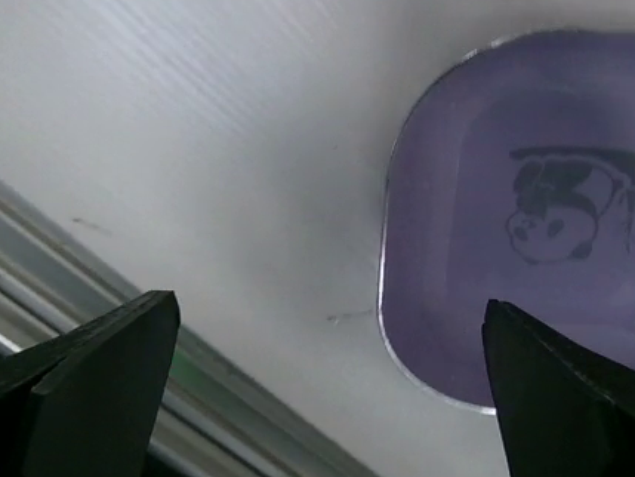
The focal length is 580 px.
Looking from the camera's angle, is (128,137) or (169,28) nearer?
(169,28)

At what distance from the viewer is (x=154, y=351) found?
0.136 m

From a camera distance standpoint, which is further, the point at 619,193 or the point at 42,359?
the point at 619,193

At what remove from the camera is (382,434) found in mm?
287

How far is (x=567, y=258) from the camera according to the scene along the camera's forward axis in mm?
224

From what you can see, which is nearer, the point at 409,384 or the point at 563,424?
the point at 563,424

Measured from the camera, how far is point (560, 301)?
234mm

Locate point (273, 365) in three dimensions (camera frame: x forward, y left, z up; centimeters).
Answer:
(27.5, 2.1, -6.0)

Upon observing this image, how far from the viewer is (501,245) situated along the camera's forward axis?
225 mm

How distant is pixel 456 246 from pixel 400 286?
0.029m

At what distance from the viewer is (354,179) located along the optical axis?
22.2 centimetres

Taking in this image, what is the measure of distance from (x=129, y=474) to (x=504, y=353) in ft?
0.274

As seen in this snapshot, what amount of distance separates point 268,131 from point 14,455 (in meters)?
0.155

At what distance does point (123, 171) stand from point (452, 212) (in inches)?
5.16

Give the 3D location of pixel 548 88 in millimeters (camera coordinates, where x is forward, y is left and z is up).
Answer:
(194, -79, 51)

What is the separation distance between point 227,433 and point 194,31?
0.203 meters

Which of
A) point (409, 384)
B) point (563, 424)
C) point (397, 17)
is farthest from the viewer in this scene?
point (409, 384)

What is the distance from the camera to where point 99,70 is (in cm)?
21.7

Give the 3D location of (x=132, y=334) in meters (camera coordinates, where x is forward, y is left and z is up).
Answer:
(0.123, 0.038, -0.020)

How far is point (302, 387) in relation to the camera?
0.279 m

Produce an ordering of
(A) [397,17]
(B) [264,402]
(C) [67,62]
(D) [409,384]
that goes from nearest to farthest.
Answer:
1. (A) [397,17]
2. (C) [67,62]
3. (D) [409,384]
4. (B) [264,402]

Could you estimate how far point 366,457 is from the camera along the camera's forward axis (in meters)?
0.297

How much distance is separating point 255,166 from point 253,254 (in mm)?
40
